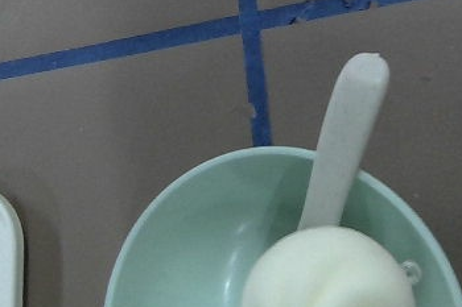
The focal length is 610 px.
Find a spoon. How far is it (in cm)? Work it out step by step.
Pixel: (343, 129)
Edge pixels: (320, 135), (365, 151)
Size in pixels = √((365 − 320)² + (151 − 135)²) = 48 px
Physical size ≈ 1.7 cm
Depth = focal length × physical size / size in pixels = 610 × 1.7 / 48 = 21.6 cm
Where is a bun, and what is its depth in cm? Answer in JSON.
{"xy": [329, 298], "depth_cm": 17.8}
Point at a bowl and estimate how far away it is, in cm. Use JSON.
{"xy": [155, 282], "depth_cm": 24.7}
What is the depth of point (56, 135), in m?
0.320
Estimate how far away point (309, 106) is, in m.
0.282
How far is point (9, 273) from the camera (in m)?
0.311
